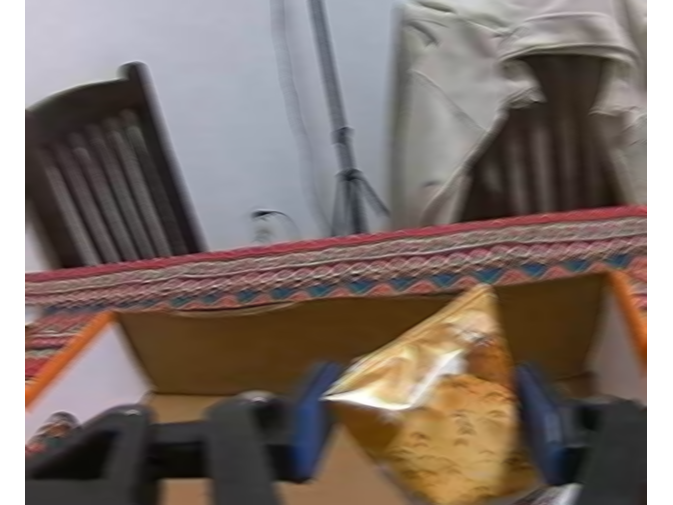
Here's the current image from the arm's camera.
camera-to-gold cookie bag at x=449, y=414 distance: 11 cm.
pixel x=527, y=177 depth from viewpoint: 107 cm.
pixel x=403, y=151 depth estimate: 107 cm.
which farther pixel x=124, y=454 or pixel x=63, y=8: Pixel x=63, y=8.
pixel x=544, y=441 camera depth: 9 cm.
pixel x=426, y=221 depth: 106 cm.
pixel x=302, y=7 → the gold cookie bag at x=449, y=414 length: 169 cm.
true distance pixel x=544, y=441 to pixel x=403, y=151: 101 cm.
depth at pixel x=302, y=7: 162 cm.
